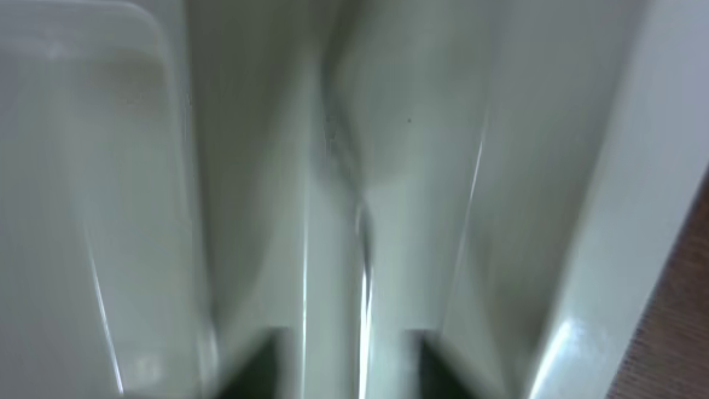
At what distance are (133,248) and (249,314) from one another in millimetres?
50

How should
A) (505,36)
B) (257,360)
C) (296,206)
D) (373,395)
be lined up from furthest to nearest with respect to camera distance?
(373,395) > (296,206) > (505,36) > (257,360)

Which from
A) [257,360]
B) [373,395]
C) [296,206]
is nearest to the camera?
[257,360]

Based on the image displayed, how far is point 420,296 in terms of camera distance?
0.14 m

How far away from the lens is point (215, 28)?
0.373 feet

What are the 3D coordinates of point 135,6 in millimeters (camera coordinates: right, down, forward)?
(-65, -57, 113)

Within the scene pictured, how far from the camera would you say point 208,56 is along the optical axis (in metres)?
0.12

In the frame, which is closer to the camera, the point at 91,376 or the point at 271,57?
the point at 271,57

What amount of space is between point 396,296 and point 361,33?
0.09 meters

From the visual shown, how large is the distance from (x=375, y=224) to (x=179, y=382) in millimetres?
116

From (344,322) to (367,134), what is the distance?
7.1 centimetres

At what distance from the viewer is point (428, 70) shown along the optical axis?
0.11 meters

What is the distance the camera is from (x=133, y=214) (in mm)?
139

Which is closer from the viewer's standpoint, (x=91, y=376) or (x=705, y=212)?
(x=705, y=212)

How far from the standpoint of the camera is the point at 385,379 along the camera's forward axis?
15.4cm

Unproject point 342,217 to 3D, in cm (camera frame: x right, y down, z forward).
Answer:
(-0.4, 0.6, 13.1)

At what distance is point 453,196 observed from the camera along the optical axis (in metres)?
0.12

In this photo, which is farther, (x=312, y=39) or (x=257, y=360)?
(x=312, y=39)

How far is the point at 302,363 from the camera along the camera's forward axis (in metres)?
0.15

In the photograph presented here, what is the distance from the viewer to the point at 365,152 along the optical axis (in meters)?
0.12

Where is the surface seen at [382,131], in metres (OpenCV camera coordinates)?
(0.008, -0.021, 0.120)

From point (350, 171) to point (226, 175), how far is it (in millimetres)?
42

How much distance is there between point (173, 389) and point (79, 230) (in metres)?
0.08
